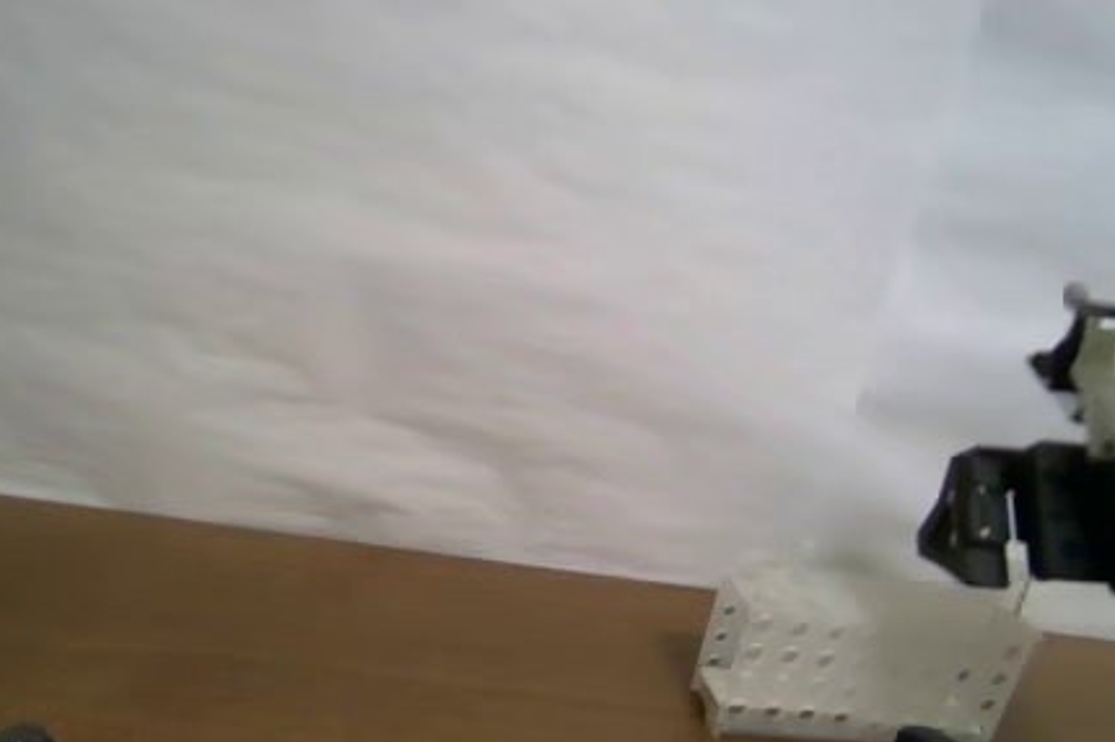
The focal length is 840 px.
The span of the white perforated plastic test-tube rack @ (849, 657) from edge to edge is 9.8 centimeters.
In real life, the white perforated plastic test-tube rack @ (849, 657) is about 19.0 centimeters long.
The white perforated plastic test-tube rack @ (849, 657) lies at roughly 49.6 centimeters from the camera.
